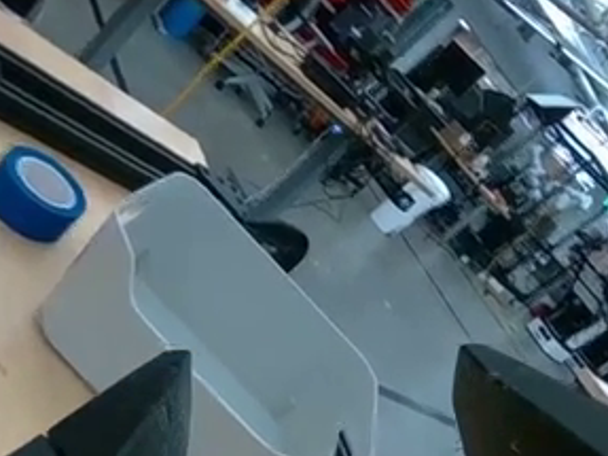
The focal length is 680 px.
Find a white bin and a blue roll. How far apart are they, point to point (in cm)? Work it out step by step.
White bin: at (174, 285), depth ≈ 47.8 cm
Blue roll: at (32, 189), depth ≈ 41.0 cm
Offset in the image plane ≈ 9.8 cm
Depth offset = 47.8 − 41.0 = 6.8 cm
Total distance = √(offset in the image plane² + depth offset²) = √(9.8² + 6.8²) = 11.9 cm
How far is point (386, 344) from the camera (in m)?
3.47
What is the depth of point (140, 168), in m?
0.58
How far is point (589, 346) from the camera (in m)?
4.17
